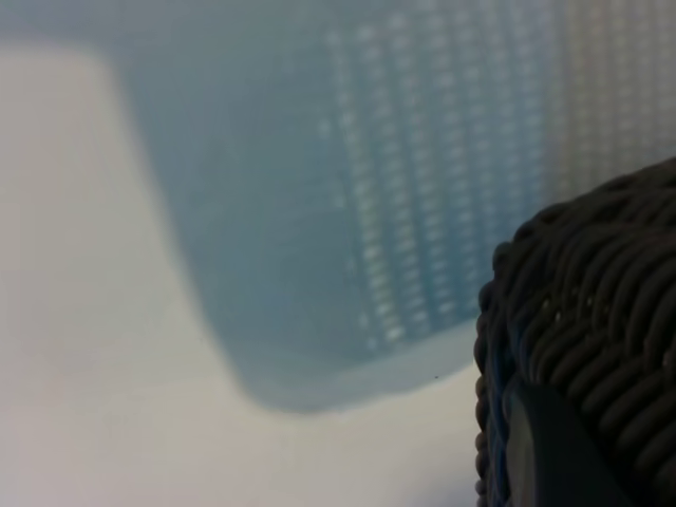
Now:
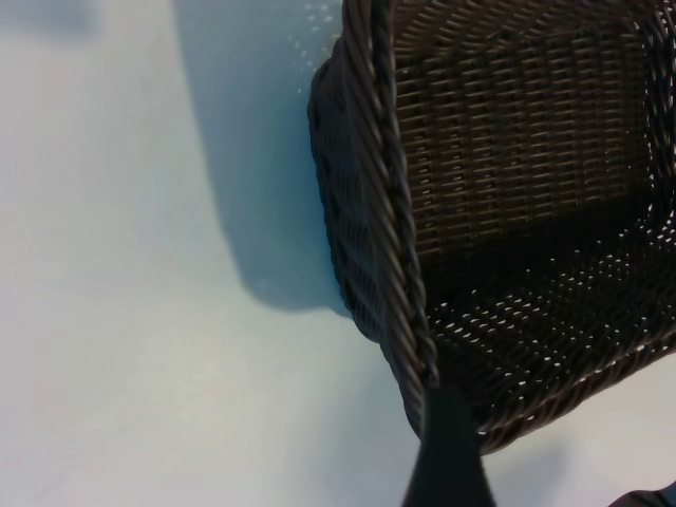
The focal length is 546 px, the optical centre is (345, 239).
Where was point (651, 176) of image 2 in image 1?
out of view
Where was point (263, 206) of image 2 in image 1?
[313, 336]
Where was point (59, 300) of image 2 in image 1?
[72, 439]
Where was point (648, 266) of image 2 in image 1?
out of view
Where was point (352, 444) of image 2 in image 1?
out of view
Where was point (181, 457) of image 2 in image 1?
out of view
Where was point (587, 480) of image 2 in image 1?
out of view
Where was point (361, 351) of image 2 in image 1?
[409, 479]
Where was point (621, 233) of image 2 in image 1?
out of view
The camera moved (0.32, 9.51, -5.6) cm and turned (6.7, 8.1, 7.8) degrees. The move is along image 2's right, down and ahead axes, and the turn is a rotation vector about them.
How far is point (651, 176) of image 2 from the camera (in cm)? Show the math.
In image 1: out of view, so can't triangulate
Estimated depth ≈ 41.5 cm
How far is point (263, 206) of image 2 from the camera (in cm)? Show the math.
In image 1: (313, 336)
Lens distortion: small
With the camera's turn undone = (313, 336) rotated by (-6.7, -8.1, -7.8) degrees = (251, 415)
Parallax in y = 415 − 206 = 209 px
Pixels from centre = 415 − 239 = 176 px
Depth = (focal length × move down − pixels from centre × move ahead) ÷ parallax = (546 × 9.51 − 176 × (-5.6)) ÷ 209 = (5192.46 − (-985.6)) ÷ 209 = 6178.06 ÷ 209 = 29.6 cm
